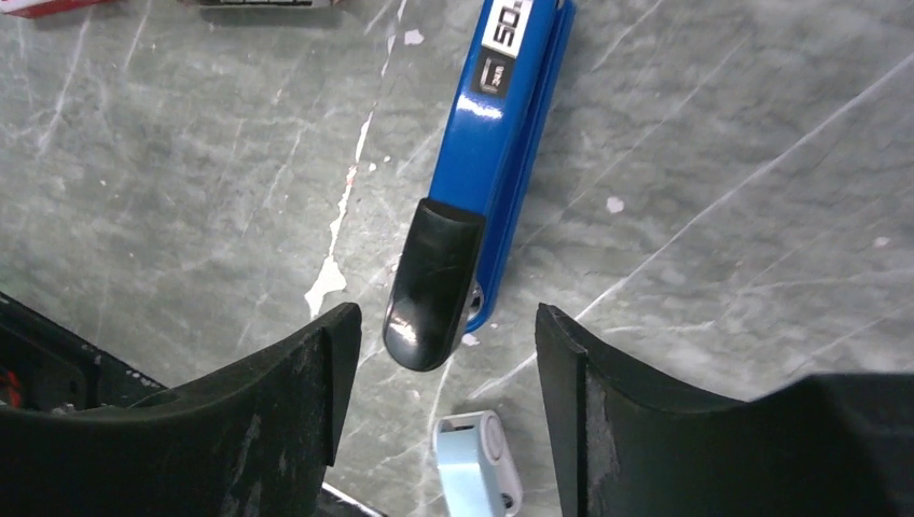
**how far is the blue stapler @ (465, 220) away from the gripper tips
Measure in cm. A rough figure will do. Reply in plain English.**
Measured at the fingertips, my distance to the blue stapler @ (465, 220) is 3cm.

